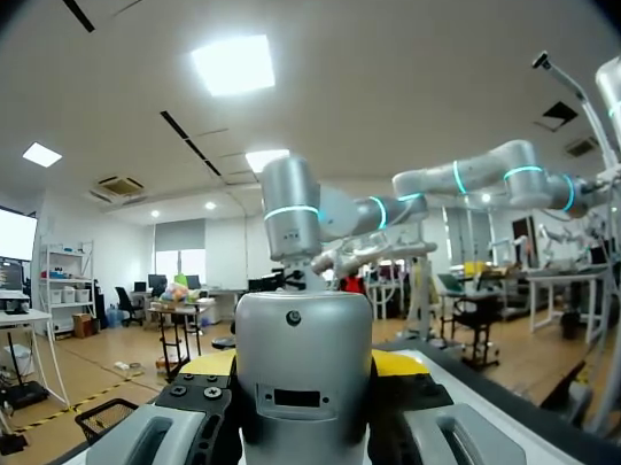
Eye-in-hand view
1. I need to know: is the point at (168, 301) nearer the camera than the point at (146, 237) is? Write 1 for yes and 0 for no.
1
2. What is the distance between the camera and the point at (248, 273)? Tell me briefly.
4.75 m, roughly.
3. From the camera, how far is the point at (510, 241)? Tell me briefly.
3.84 m or so.
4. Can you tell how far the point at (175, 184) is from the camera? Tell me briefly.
It's about 3.61 m away.
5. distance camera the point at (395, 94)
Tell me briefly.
Estimated at 2.03 m.
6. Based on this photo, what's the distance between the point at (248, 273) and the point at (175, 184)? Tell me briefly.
That's roughly 2.27 m.
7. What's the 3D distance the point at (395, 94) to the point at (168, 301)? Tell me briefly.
Best guess: 2.92 m.
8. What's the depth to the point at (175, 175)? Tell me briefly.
Depth: 3.30 m.
